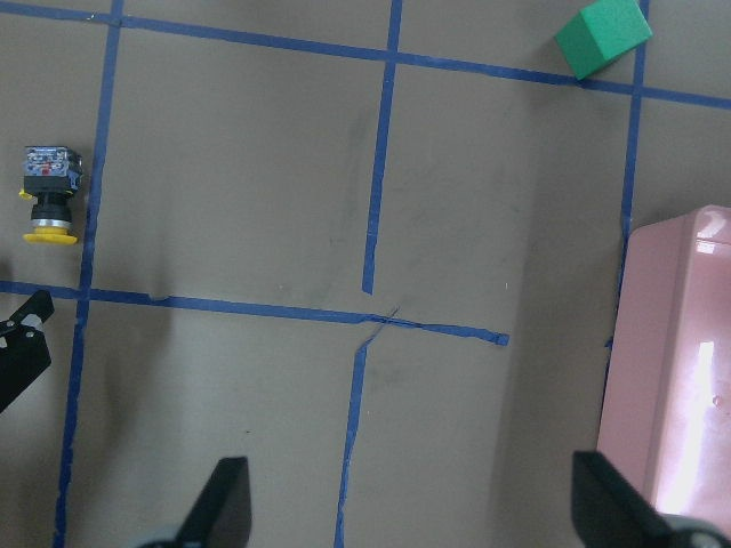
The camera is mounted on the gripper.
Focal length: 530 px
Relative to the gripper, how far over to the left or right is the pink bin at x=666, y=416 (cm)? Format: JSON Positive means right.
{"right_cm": 21.5}
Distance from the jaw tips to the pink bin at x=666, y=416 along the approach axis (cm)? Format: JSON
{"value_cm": 23.8}
